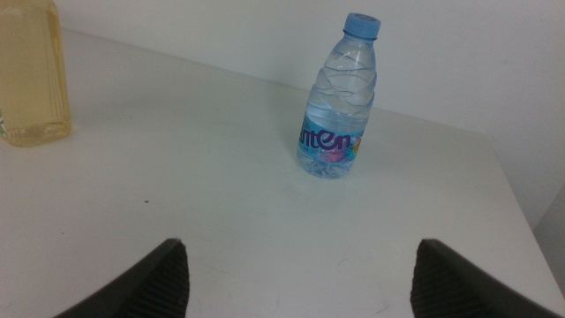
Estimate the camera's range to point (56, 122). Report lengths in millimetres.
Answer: 397 mm
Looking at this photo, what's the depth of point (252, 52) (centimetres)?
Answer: 62.2 cm
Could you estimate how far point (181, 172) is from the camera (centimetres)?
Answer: 39.3 cm
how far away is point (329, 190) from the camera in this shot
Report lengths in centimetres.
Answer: 41.5 cm
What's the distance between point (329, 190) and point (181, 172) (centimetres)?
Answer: 15.1 cm
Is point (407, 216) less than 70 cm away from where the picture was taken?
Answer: yes
